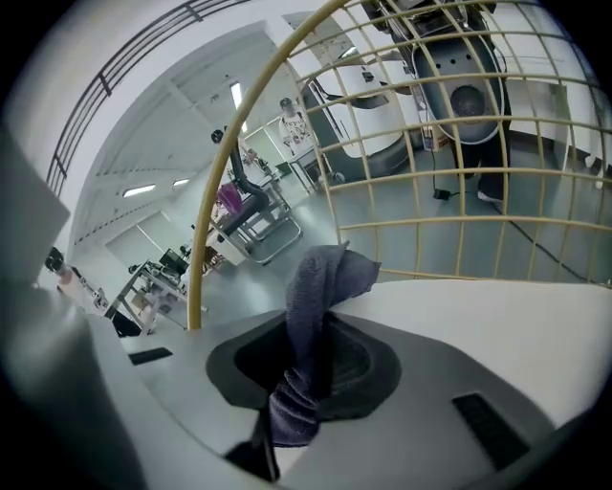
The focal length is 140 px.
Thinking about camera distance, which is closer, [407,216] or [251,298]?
[407,216]

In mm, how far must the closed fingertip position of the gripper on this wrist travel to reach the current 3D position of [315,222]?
1199

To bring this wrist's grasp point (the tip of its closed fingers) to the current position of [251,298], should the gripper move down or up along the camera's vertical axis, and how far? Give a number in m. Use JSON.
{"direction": "down", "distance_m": 0.375}

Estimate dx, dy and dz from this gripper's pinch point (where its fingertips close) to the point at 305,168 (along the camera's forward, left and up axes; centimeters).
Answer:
(173.9, 1.4, 103.1)

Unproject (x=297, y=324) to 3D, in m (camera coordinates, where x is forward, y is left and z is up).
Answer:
(0.087, 0.006, -0.055)

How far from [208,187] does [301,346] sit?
15.8cm

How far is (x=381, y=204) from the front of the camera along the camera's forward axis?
96.1 cm

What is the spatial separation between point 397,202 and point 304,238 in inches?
29.39

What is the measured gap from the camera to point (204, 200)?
121 millimetres

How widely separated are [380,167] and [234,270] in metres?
1.776

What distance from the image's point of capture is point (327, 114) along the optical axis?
1000mm

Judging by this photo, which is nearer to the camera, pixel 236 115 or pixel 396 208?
pixel 236 115

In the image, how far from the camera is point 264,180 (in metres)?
1.741

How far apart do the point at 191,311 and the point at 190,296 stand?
0.015 metres

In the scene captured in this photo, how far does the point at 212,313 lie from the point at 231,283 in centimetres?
34.7

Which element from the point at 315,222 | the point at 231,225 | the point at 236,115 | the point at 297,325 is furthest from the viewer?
the point at 315,222

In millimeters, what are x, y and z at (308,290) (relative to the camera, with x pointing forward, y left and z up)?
(92, -1, -32)

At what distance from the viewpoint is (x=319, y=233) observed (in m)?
1.131

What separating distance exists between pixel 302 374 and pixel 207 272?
2599 millimetres

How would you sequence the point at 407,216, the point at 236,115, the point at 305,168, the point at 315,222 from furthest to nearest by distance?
the point at 305,168 > the point at 315,222 > the point at 407,216 > the point at 236,115

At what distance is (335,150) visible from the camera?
4.146 feet

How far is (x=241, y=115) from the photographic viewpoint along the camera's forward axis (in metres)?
0.110

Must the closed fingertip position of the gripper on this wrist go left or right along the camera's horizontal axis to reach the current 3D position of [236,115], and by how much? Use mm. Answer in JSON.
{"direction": "left", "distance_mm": 63}

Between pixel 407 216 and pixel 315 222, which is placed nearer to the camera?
pixel 407 216

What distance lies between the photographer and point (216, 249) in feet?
4.628

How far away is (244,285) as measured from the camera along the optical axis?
1.194 meters

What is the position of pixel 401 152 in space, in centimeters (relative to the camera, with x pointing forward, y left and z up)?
(99.6, -80.1, 75.4)
